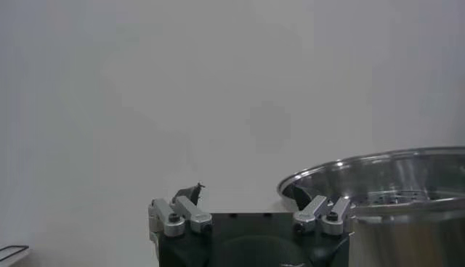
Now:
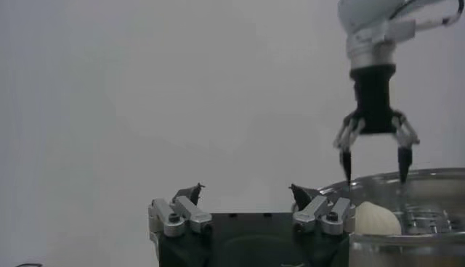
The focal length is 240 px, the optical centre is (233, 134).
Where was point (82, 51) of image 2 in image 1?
[64, 28]
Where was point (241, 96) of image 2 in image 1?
[230, 78]
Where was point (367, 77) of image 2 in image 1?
moved
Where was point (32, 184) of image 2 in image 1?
[15, 167]
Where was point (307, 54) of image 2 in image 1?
[298, 35]
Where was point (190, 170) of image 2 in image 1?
[179, 153]
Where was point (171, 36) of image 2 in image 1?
[158, 15]
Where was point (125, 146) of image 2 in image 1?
[112, 128]
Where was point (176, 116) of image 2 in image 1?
[164, 98]
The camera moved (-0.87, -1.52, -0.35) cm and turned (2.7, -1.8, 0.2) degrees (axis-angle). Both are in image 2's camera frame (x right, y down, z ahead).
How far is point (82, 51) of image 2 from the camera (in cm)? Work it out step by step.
In image 1: (64, 28)
Lens distortion: small
Corrected for the turn = (64, 28) rotated by (-2.7, 1.8, -0.2) degrees = (78, 44)
Shift in y = 44 − 51 = -7 px, too small to triangulate
Estimated depth ≈ 57.3 cm
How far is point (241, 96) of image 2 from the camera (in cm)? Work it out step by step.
In image 1: (230, 78)
Lens distortion: small
Corrected for the turn = (230, 78) rotated by (-2.7, 1.8, -0.2) degrees = (237, 90)
Shift in y = 90 − 96 = -6 px, too small to triangulate
Estimated depth ≈ 61.8 cm
